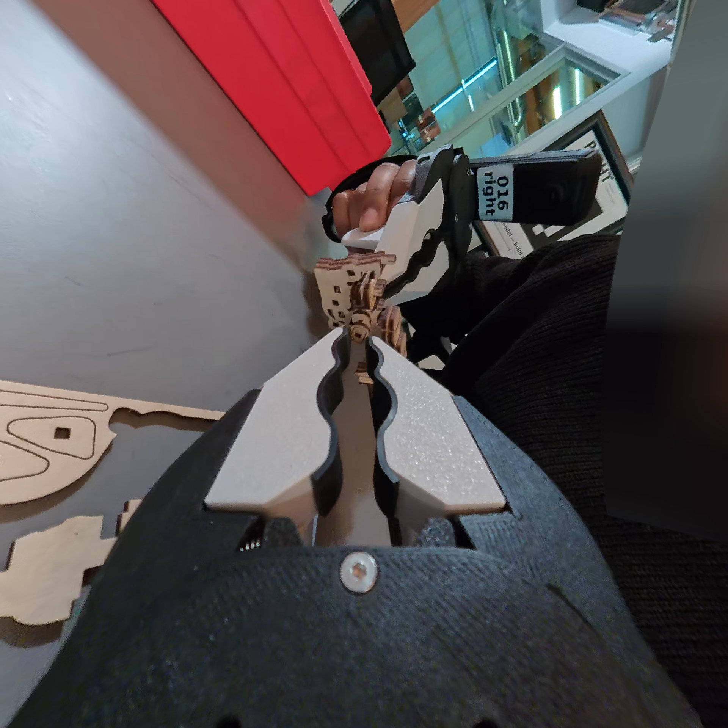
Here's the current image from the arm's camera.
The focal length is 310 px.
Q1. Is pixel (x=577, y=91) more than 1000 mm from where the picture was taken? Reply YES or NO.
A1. YES

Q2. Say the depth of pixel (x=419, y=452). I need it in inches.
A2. 3.0 in

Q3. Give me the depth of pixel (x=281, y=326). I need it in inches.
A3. 7.9 in

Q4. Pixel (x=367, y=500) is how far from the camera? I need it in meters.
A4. 0.205 m

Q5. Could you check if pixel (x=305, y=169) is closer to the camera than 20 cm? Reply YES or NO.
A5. NO

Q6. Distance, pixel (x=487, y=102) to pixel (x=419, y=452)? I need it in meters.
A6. 4.402 m

